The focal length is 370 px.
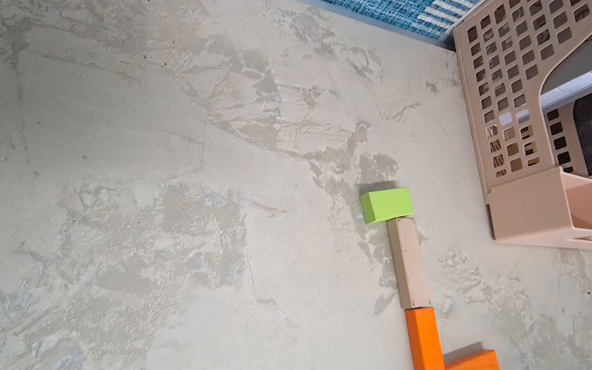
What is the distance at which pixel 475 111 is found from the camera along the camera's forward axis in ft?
1.764

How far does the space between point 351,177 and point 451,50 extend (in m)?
0.309

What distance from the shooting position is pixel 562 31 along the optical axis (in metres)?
0.457

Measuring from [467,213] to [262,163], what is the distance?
11.45 inches

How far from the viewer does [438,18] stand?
55.6cm

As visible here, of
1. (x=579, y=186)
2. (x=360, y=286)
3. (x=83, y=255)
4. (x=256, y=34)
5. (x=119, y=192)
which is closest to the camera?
(x=83, y=255)

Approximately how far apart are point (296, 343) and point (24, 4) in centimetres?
32.9

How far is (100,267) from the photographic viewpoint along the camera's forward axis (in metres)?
0.251

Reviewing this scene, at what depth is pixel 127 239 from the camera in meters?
0.266

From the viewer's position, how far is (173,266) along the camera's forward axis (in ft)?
0.907

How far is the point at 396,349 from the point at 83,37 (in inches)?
15.07

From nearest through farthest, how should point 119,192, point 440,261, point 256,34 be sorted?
1. point 119,192
2. point 256,34
3. point 440,261

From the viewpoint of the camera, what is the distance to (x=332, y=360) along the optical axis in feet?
1.048

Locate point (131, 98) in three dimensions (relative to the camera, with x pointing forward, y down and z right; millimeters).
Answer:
(300, -65, -135)

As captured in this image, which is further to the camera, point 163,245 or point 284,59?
point 284,59

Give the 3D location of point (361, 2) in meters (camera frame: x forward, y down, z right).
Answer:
(0.502, -0.222, 0.085)

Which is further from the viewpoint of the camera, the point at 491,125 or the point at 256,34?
the point at 491,125

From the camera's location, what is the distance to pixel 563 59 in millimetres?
450

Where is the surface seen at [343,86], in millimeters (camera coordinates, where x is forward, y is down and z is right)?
(434, -105, 54)

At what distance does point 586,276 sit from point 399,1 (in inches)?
19.45

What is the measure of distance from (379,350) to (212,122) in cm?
25.6

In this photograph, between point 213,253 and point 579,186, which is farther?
point 579,186

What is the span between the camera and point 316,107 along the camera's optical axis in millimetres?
401
